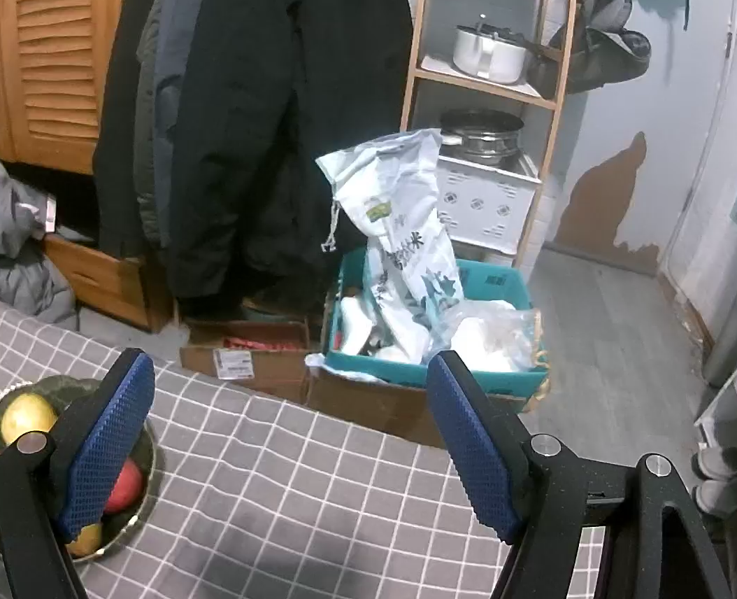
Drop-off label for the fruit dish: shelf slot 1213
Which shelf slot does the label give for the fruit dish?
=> The label gives shelf slot 1213.
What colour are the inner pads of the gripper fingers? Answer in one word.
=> Blue
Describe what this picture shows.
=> A gripper with blue pads reaches over a table with a grey checked cloth and a dish of fruit, in a room with hanging dark coats, a teal basket of bags and a shelf holding pots.
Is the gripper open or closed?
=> The gripper is open, with its two fingers spread apart.
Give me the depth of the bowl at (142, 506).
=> 32.4 centimeters
